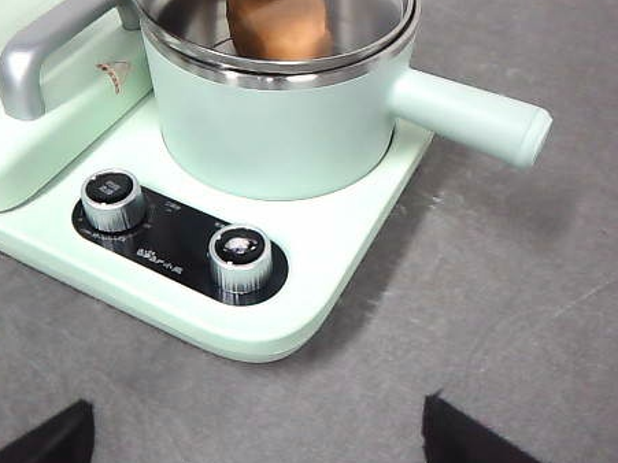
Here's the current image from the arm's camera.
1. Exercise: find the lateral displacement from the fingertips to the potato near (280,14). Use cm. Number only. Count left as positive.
-1.2
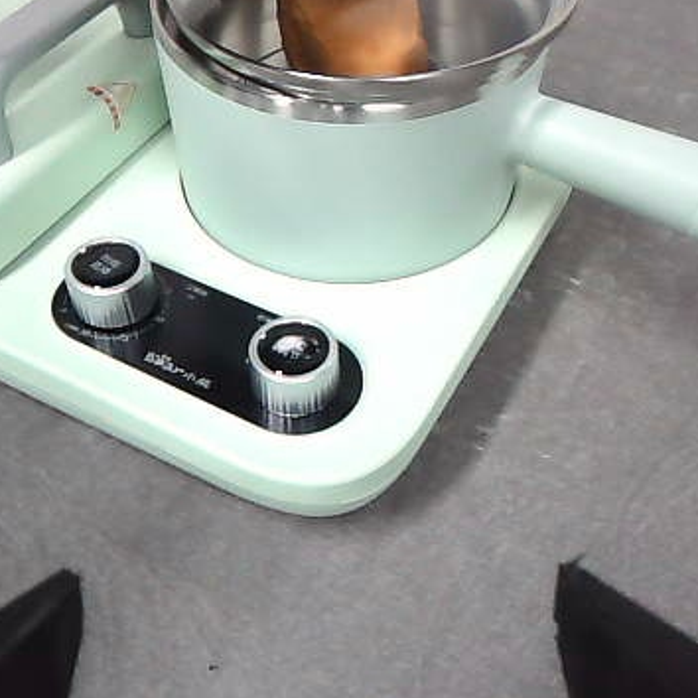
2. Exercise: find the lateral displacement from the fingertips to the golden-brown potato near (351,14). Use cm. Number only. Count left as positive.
-1.3
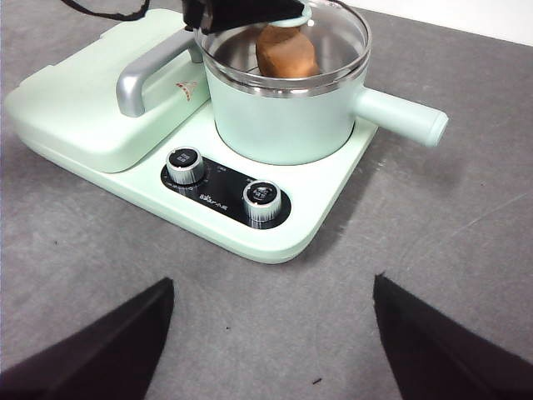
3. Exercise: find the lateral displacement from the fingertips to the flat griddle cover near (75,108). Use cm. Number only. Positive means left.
19.7
